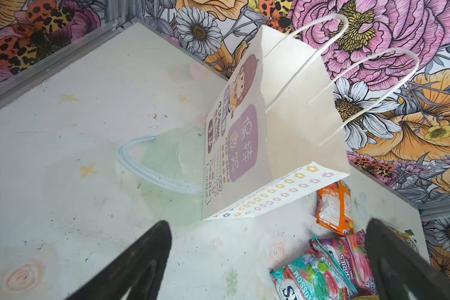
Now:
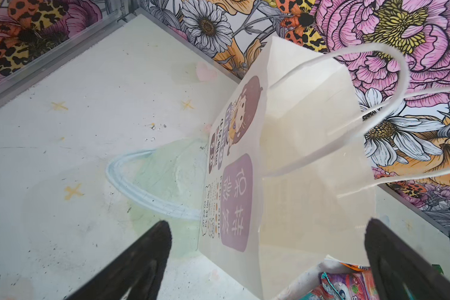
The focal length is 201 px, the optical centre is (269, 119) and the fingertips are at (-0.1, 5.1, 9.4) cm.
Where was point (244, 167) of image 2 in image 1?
[249, 115]
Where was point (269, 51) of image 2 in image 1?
[261, 35]
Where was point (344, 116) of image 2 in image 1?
[320, 86]
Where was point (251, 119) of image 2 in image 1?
[250, 83]
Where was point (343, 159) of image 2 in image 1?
[320, 118]
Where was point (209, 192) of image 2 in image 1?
[212, 165]
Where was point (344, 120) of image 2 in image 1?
[319, 89]
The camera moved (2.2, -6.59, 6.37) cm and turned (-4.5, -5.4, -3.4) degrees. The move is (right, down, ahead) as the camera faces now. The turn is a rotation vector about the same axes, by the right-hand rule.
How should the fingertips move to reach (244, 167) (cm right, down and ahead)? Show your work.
Match in image 1: (249, 115)
Lens distortion: small
Without the rotation = (249, 115) rotated by (4.5, 5.4, 3.4) degrees = (269, 99)
Shift in y = 99 − 167 = -68 px
Pixels from centre = 99 − 119 = -20 px
Depth = (focal length × move down − pixels from centre × move ahead) / shift = (201 × (-6.59) − (-20) × 6.37) / (-68) = (-1324.59 − (-127.4)) / (-68) = -1197.19 / (-68) = 17.6 cm
Right of the camera ≈ -2.2 cm
Down from the camera ≈ 3.9 cm
From the fingertips = (right, down, depth) − fingertips = (-2.2, 3.9, 17.6) − (-0.1, 5.1, 9.4) = (-2.1, -1.2, 8.2) cm
Between the fingers? no
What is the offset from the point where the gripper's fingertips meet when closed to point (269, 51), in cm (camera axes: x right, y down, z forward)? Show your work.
Match in image 1: (261, 35)
Lens distortion: small, but non-square pixels can throw off triangulation
Estimated depth ≈ 20.6 cm
Right of the camera ≈ 0.0 cm
Down from the camera ≈ -6.5 cm
From the fingertips = (right, down, depth) − fingertips = (0.0, -6.5, 20.6) − (-0.1, 5.1, 9.4) = (0.1, -11.6, 11.2) cm
Between the fingers? no
